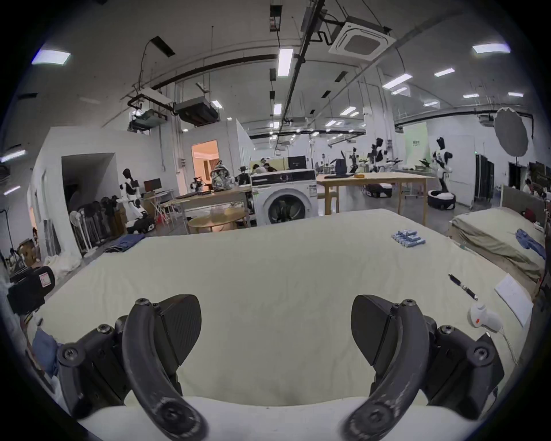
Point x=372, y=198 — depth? 13.5 feet
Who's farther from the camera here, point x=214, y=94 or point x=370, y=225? point x=214, y=94
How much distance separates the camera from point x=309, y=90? 22.0 feet
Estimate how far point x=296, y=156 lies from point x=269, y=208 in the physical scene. 22.5 feet
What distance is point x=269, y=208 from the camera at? 5.0 feet
